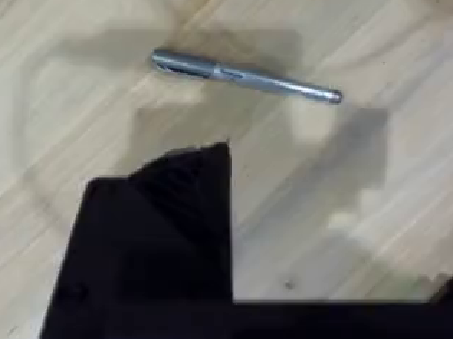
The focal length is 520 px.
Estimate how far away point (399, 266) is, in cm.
41.1
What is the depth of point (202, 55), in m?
0.385
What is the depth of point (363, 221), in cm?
40.6
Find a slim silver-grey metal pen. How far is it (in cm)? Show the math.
Pixel: (248, 78)
Endpoints: (152, 57), (342, 95)
Span in pixels = √((342 − 152)² + (95 − 57)²) = 194 px
Actual span ≈ 14.2 cm
Depth = focal length × actual span ÷ span in pixels = 520 × 14.2 ÷ 194 = 38.1 cm
